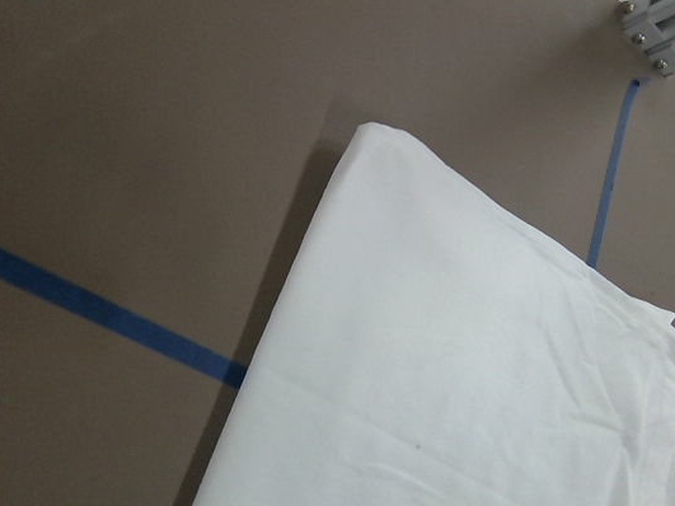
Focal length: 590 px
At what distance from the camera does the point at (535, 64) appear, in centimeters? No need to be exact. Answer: 40cm
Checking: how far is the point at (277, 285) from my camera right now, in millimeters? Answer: 276mm
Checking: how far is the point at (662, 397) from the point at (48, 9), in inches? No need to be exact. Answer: 17in
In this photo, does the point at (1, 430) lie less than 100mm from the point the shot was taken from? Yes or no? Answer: no
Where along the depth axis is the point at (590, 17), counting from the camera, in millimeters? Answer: 447mm
